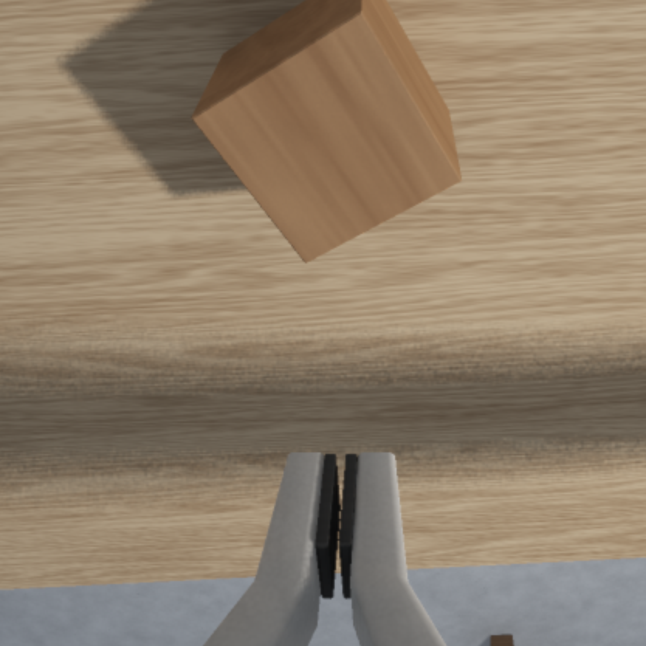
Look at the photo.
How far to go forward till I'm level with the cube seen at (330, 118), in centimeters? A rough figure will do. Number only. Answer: 11
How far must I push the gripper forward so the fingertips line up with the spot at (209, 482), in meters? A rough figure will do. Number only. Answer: 0.16
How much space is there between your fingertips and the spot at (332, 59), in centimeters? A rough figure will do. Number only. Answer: 12
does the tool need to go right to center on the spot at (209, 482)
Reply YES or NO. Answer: NO
